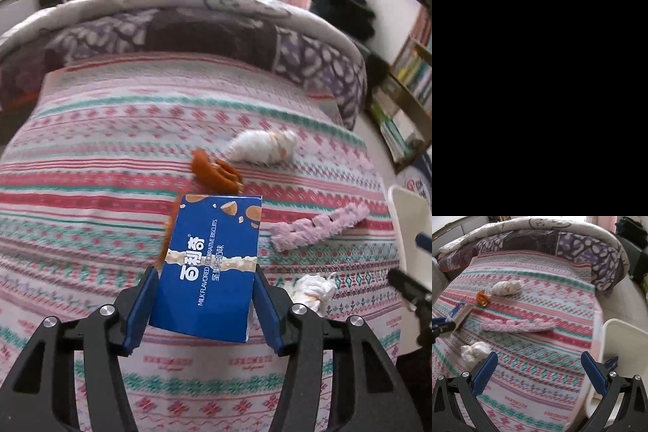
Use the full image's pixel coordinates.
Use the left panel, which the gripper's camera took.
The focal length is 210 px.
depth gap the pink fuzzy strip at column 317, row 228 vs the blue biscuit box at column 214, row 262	3 inches
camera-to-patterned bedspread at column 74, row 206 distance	7 inches
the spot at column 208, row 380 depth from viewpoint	5 inches
